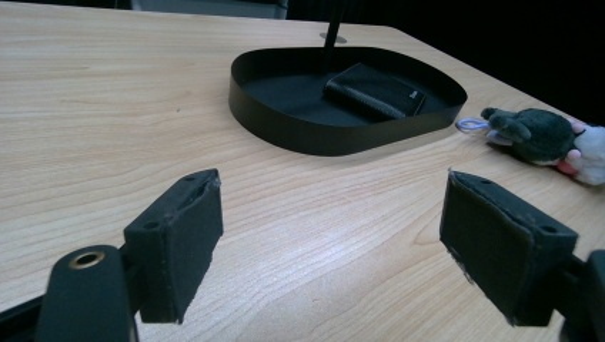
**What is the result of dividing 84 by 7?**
Twelve

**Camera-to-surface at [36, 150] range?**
194 millimetres

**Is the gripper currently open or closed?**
It is open.

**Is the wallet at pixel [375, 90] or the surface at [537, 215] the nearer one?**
The surface at [537, 215]

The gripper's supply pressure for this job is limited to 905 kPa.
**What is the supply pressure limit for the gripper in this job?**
905 kPa

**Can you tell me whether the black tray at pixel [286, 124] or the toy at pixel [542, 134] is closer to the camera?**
The black tray

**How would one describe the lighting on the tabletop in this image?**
Fairly even, with moderate brightness.

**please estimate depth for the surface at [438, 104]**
394 millimetres

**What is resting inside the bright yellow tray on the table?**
The tray is black rather than yellow, and a dark wallet-like item rests inside it.

